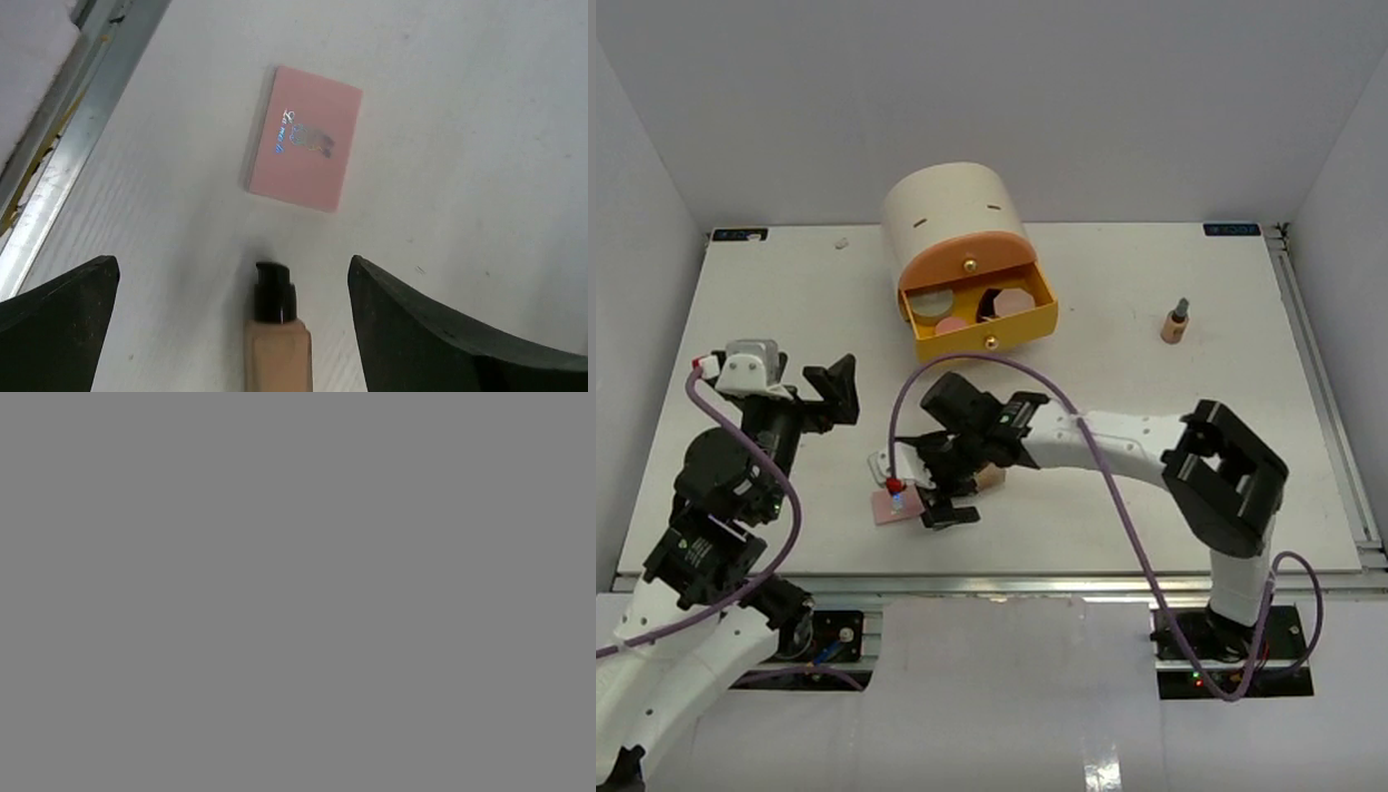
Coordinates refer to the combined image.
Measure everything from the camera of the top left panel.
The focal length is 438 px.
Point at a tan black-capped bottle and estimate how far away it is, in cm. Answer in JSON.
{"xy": [277, 385], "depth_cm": 21.8}
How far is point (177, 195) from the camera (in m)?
0.244
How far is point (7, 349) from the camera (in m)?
0.084
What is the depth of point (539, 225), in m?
0.274
